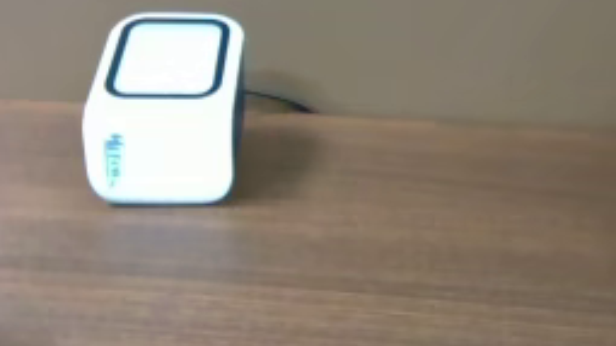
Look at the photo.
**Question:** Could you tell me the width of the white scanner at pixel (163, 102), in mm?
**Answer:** Roughly 94 mm

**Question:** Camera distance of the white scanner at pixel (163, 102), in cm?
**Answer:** Roughly 47.9 cm

